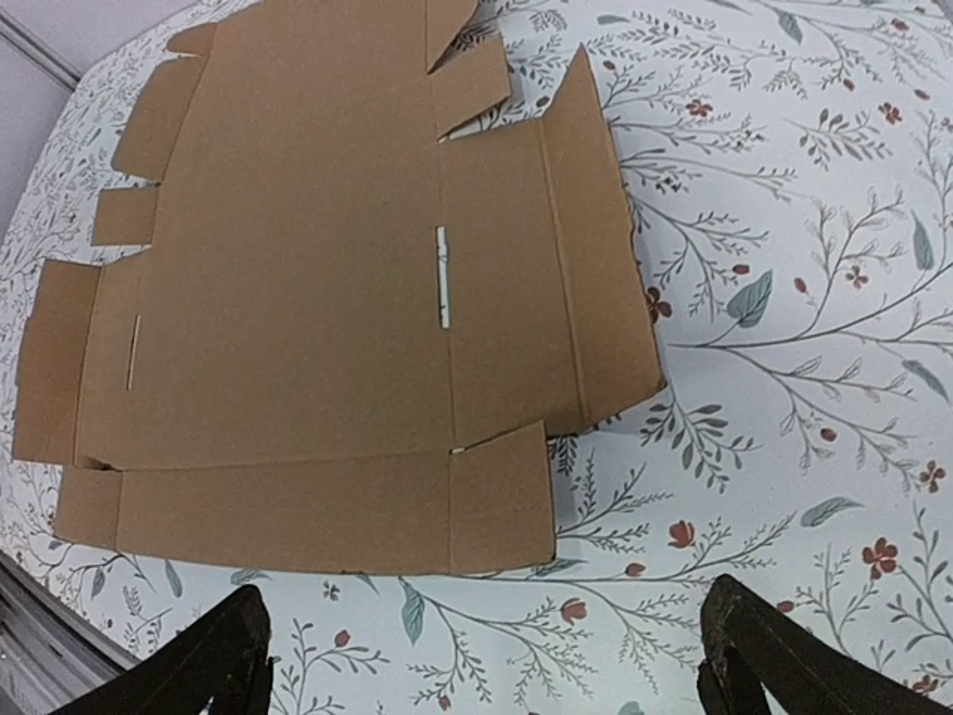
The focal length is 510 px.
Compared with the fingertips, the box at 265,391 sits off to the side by twelve centimetres to the left.
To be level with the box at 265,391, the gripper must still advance eighteen centimetres.
